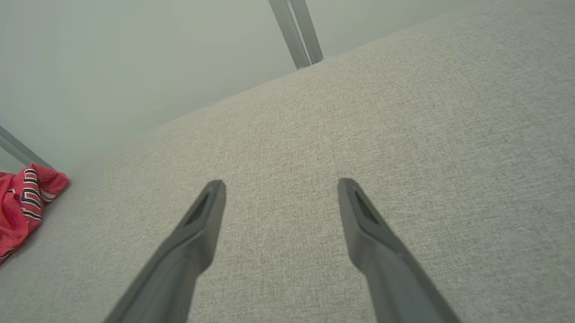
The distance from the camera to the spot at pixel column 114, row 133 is 88.4 centimeters.
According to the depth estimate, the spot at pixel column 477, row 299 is 15.3 centimeters from the camera.
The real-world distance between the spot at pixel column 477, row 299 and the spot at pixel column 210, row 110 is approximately 41.8 centimeters.
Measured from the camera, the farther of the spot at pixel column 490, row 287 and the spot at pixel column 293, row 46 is the spot at pixel column 293, row 46.
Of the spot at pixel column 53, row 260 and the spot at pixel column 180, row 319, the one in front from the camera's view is the spot at pixel column 180, row 319.
